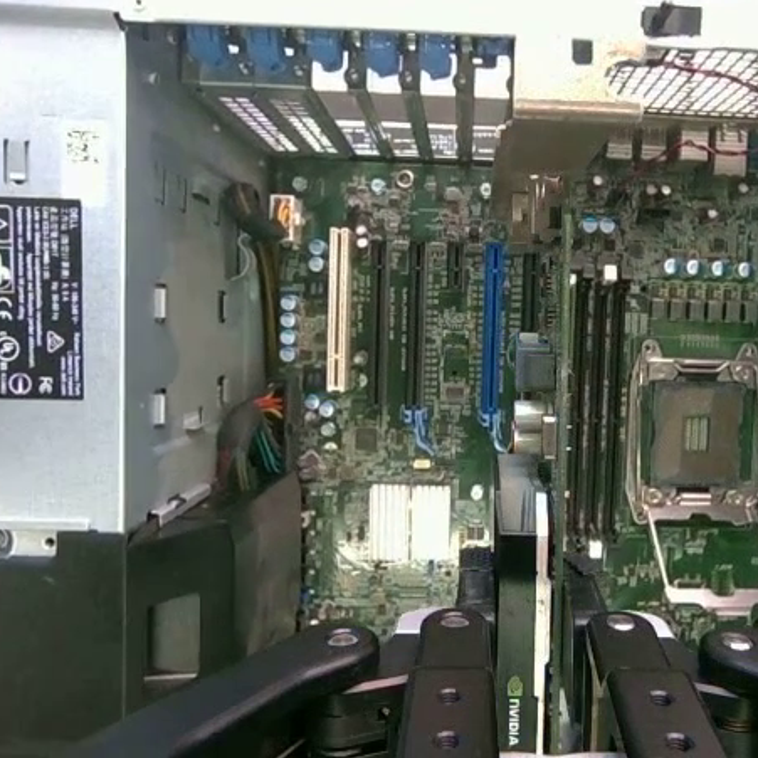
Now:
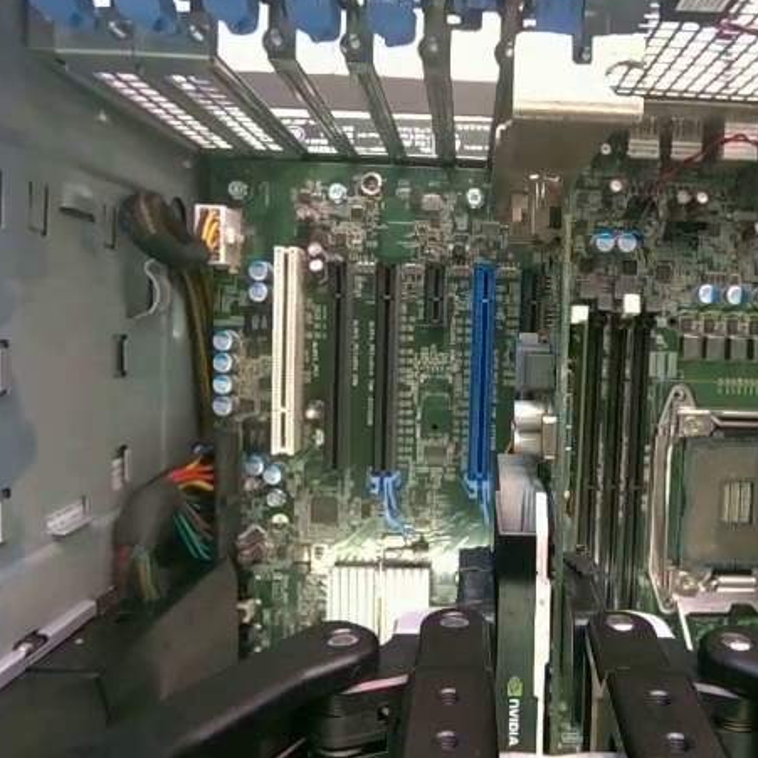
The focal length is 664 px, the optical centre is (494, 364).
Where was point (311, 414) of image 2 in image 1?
[357, 360]
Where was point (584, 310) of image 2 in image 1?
[572, 277]
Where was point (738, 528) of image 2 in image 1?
[697, 455]
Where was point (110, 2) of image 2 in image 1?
[239, 50]
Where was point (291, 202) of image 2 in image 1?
[341, 193]
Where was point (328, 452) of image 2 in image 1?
[371, 391]
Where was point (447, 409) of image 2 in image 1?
[465, 358]
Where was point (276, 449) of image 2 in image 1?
[330, 387]
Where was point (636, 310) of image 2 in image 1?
[613, 277]
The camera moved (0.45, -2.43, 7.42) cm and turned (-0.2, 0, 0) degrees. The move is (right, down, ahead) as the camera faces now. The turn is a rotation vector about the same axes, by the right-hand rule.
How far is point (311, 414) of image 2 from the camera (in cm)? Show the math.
In image 1: (357, 360)
Lens distortion: small
With the camera's turn undone = (357, 360) rotated by (0.2, 0, 0) degrees = (357, 358)
Parallax in y = 358 - 414 = -56 px
Pixels from centre = 358 - 364 = -6 px
Depth = (focal length * move down - pixels from centre * move ahead) / parallax = (664 * (-2.43) - (-6) * 7.42) / (-56) = (-1613.52 - (-44.52)) / (-56) = -1569 / (-56) = 28.0 cm
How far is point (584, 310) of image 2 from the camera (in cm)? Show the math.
In image 1: (572, 277)
Lens distortion: small
With the camera's turn undone = (572, 277) rotated by (0.2, 0, 0) degrees = (572, 275)
Parallax in y = 275 - 310 = -35 px
Pixels from centre = 275 - 364 = -89 px
Depth = (focal length * move down - pixels from centre * move ahead) / parallax = (664 * (-2.43) - (-89) * 7.42) / (-35) = (-1613.52 - (-660.38)) / (-35) = -953.14 / (-35) = 27.2 cm
